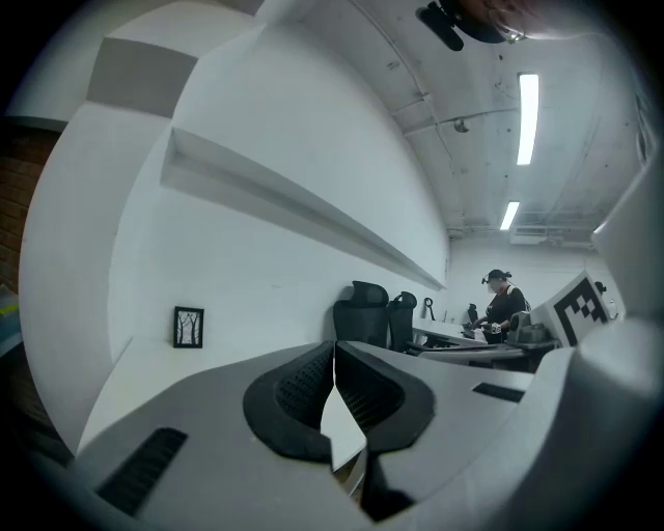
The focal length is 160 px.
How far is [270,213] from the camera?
68.3 centimetres

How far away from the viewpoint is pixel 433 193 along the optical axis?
2.580 m

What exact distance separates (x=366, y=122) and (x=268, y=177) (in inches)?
40.10

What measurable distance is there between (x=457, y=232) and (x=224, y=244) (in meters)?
5.097

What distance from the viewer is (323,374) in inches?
3.36

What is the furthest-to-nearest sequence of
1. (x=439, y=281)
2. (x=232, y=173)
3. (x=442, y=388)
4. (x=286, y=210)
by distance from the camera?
(x=439, y=281), (x=286, y=210), (x=232, y=173), (x=442, y=388)

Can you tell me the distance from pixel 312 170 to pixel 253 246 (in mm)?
430

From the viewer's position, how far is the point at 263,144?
480 millimetres

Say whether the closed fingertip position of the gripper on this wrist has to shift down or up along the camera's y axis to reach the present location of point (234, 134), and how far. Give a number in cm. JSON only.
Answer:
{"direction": "up", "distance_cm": 51.4}

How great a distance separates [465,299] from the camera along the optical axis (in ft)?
11.527

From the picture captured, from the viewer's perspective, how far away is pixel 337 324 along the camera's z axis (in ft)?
2.930

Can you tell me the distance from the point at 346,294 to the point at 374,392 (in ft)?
3.309

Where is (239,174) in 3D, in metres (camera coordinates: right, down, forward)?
(-0.398, -0.384, 0.555)

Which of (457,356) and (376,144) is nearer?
(457,356)

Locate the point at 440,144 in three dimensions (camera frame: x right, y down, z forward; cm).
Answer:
(145.8, -163.6, 156.8)

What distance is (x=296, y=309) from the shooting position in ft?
2.609

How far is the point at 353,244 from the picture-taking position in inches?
43.58

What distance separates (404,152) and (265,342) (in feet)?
7.293

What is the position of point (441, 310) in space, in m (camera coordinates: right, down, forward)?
(2.977, 1.257, 3.722)

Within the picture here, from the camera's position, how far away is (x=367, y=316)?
41.08 inches

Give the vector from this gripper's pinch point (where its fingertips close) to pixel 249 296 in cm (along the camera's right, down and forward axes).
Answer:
(-36.9, 8.2, 51.8)

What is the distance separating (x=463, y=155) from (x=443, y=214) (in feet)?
5.633

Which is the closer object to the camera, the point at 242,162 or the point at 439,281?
the point at 242,162

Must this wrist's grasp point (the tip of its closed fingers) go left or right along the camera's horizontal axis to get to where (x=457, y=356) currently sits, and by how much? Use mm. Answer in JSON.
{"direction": "right", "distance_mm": 103}

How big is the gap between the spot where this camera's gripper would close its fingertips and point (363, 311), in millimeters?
977

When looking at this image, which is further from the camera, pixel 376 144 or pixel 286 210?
pixel 376 144

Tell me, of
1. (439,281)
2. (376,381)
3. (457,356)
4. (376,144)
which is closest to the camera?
(376,381)
